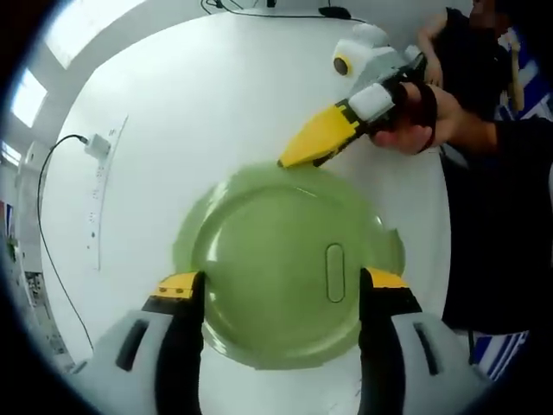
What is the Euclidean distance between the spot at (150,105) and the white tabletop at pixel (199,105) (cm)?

Approximately 11.9 centimetres.

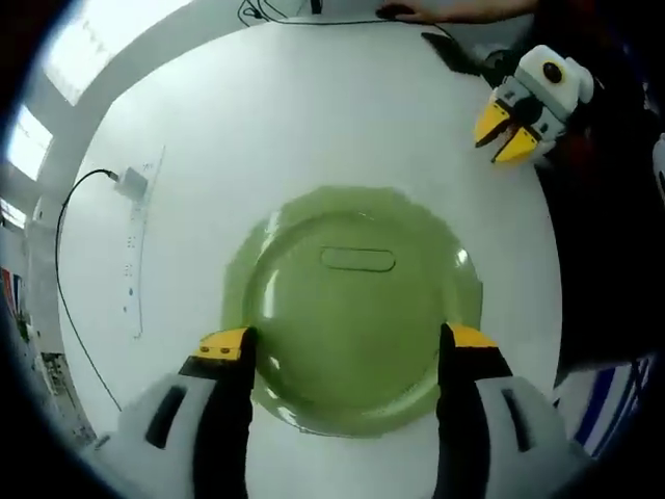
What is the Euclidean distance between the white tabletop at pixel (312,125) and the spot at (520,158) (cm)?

Approximately 22.7 centimetres.

